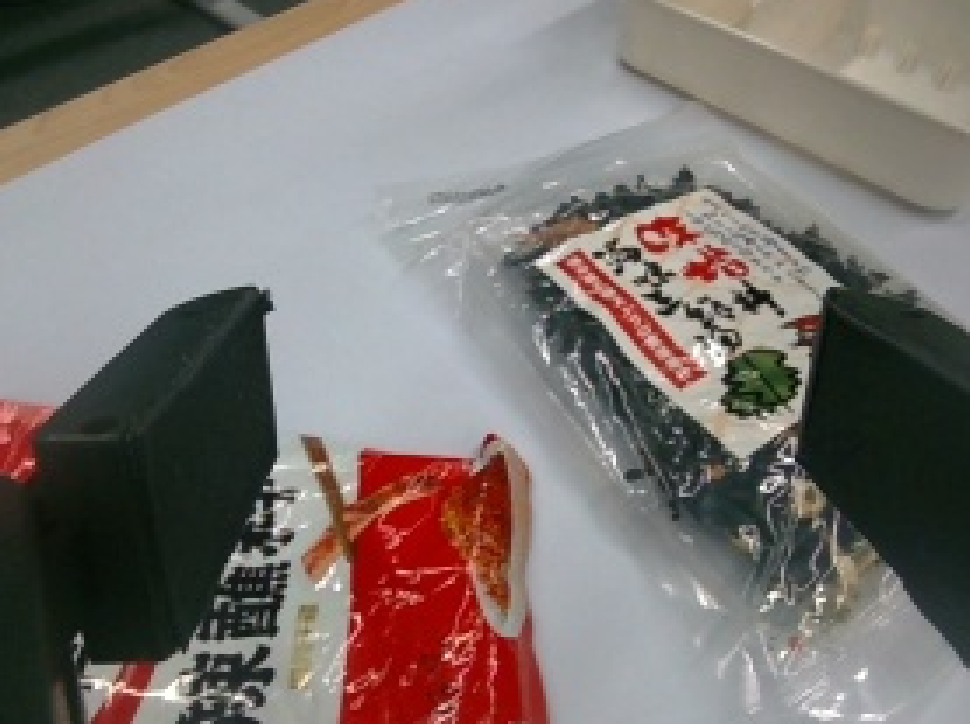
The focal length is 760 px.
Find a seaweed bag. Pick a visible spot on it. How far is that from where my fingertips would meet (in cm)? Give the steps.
Where the fingertips would meet: pixel (523, 338), depth ≈ 10.8 cm
Seaweed bag: pixel (628, 257), depth ≈ 31.7 cm
Ahead = object depth - fingertip depth = 31.7 - 10.8 = 20.9 cm
Right of the fingertips ≈ 5.3 cm
Down from the fingertips ≈ -4.3 cm
Distance = sqrt(ahead^2 + right^2 + down^2) = sqrt(20.9^2 + 5.3^2 + (-4.3)^2) = 22.0 cm
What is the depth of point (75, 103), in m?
0.437
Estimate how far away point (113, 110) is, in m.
0.420
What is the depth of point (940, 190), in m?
0.363
